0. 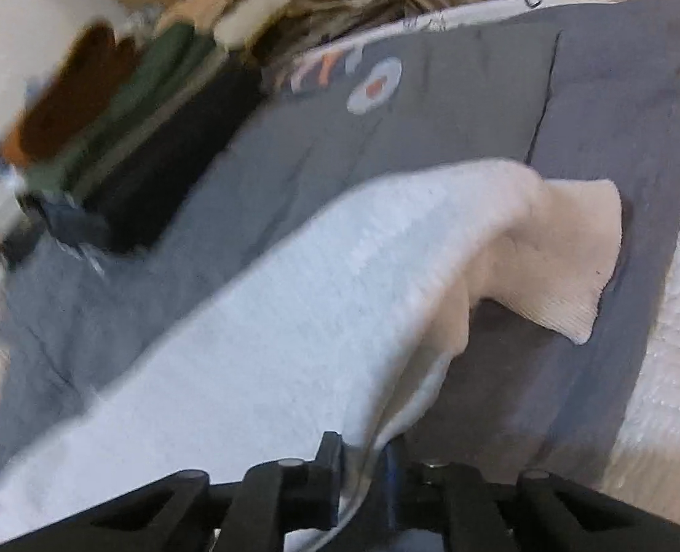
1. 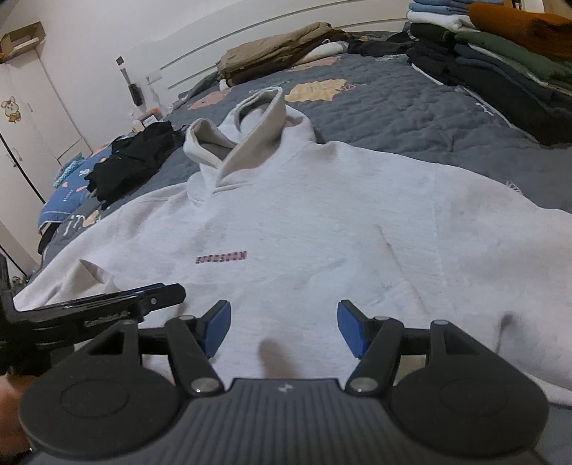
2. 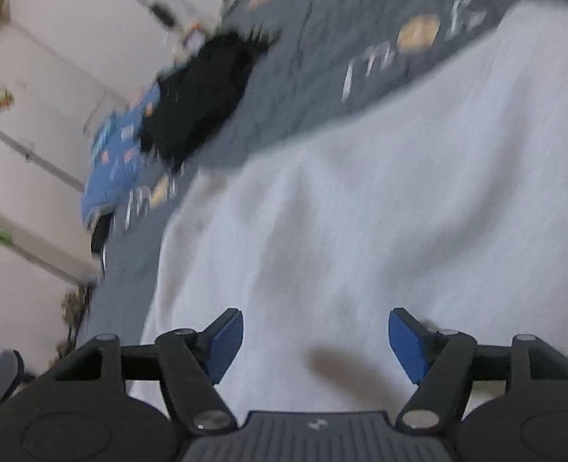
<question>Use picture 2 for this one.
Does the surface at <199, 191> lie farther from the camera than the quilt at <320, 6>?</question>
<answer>No.</answer>
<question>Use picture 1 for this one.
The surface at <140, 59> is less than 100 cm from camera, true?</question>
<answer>No.</answer>
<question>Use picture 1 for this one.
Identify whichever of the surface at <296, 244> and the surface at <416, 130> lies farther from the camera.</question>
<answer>The surface at <416, 130> is further away.</answer>
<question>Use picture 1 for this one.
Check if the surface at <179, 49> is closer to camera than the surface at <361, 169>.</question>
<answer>No.</answer>
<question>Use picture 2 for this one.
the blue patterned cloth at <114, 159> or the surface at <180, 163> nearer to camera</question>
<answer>The surface at <180, 163>, it seems.</answer>
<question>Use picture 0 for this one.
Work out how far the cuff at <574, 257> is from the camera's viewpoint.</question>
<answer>Looks like 16.0 cm.</answer>
